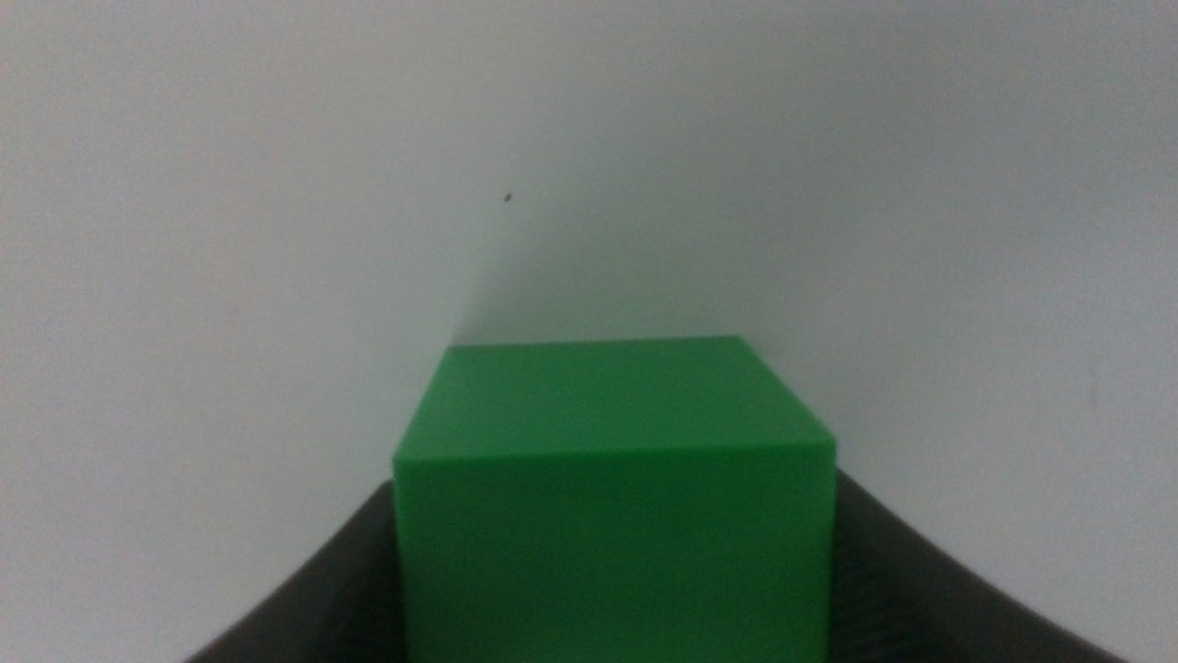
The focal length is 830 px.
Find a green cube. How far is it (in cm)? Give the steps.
Position in the image: (615, 466)
Endpoints: (396, 500), (832, 500)
Apparent size = 832 - 396 = 436 px
Physical size ~ 5.2 cm
Depth = focal length * physical size / apparent size = 830 * 5.2 / 436 = 9.9 cm
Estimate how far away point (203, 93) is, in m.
0.12
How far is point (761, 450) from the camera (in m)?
0.10
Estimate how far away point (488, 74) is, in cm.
12.4
